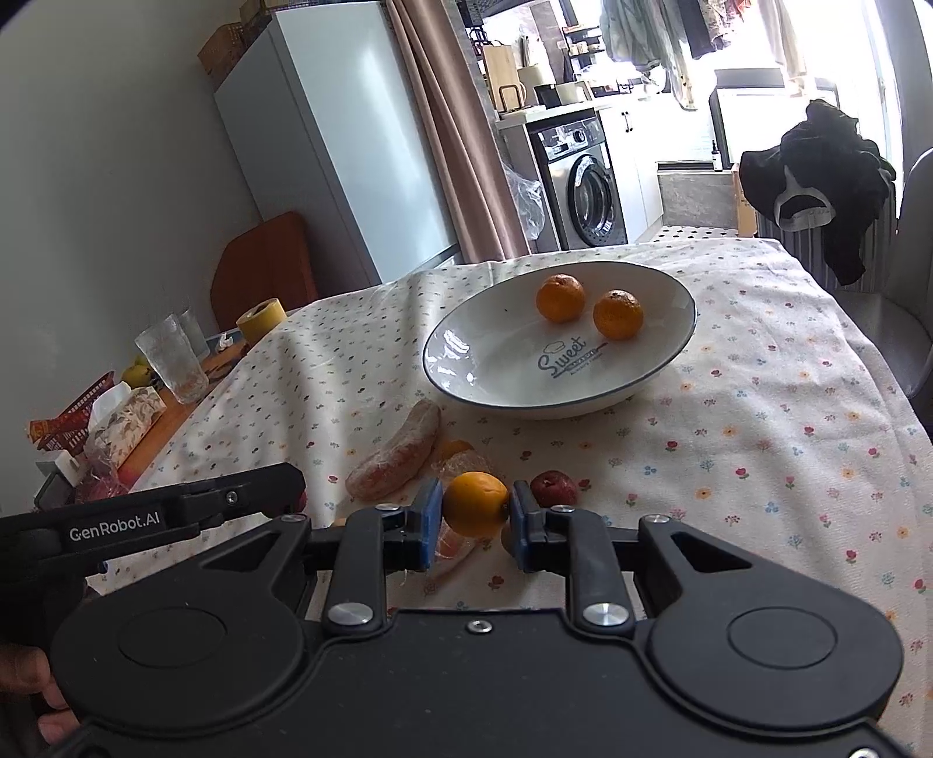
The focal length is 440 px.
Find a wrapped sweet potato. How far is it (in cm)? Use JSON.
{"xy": [396, 460], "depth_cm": 26.7}
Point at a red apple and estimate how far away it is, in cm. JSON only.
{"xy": [554, 488], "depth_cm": 21.4}
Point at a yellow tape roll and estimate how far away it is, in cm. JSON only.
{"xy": [261, 311], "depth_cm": 61.0}
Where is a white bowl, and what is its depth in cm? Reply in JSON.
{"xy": [496, 373], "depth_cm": 33.8}
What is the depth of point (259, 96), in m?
0.92
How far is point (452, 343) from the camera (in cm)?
35.6
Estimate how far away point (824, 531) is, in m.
0.15
